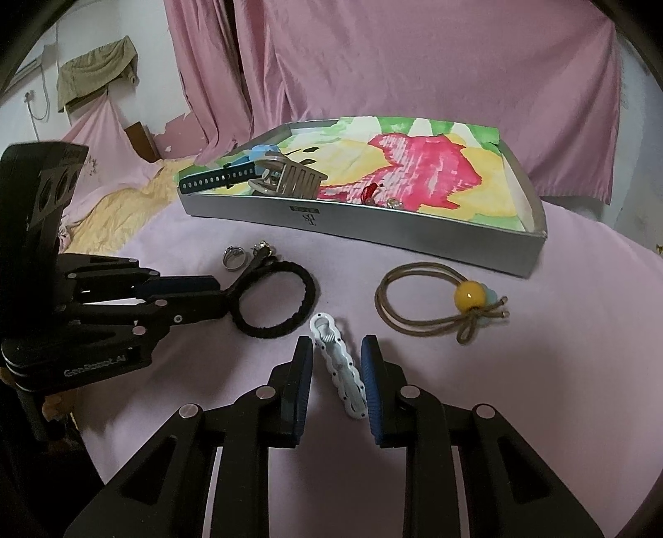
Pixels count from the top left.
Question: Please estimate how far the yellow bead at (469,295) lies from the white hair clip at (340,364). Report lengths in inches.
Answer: roughly 2.9 inches

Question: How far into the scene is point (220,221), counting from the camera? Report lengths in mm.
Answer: About 234 millimeters from the camera.

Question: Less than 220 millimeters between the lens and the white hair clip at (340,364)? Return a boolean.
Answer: True

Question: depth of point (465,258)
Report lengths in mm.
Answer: Maybe 151 millimeters.

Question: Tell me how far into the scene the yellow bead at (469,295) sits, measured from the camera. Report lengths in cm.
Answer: Maybe 11.6 centimeters.

